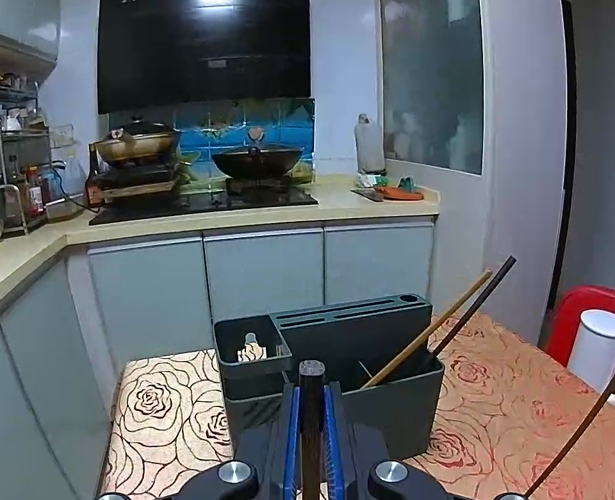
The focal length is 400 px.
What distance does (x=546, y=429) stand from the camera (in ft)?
1.284

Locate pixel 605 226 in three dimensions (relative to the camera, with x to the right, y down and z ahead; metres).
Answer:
(1.721, -0.197, 1.814)

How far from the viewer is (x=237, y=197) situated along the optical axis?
1336 mm

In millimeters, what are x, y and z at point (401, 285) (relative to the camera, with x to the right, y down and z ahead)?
(319, 117, 1316)

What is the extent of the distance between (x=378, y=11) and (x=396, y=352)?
1700 mm

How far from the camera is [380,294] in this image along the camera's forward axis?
1307mm

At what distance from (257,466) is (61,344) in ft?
3.697

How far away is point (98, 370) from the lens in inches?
46.05

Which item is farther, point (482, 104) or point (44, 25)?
point (44, 25)

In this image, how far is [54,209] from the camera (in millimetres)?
1223

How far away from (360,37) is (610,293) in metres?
1.417

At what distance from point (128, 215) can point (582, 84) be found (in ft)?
8.145

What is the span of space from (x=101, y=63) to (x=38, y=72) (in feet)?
1.051

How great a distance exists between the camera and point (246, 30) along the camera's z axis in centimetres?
137.2

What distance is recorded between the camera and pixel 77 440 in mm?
905

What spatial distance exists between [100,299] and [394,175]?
1202 mm

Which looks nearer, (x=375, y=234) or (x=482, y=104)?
(x=482, y=104)

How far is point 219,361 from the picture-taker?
0.938ft

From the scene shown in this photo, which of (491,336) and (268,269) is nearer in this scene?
(491,336)

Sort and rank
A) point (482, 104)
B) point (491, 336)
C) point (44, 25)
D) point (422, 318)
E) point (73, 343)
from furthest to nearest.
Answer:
1. point (44, 25)
2. point (73, 343)
3. point (482, 104)
4. point (491, 336)
5. point (422, 318)

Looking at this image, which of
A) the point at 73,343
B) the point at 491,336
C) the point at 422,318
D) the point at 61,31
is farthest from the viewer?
the point at 61,31

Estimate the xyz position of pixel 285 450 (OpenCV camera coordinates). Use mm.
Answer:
(-5, 47, 85)

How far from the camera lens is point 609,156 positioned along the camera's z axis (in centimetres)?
172.5
